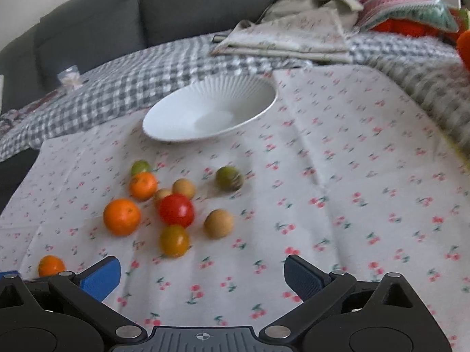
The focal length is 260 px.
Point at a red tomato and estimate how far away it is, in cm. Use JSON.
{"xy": [175, 209], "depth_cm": 25.0}
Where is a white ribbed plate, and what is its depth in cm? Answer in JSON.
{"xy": [217, 105], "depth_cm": 42.3}
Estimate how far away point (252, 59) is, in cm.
47.2
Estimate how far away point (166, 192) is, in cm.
28.0
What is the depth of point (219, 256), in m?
0.227
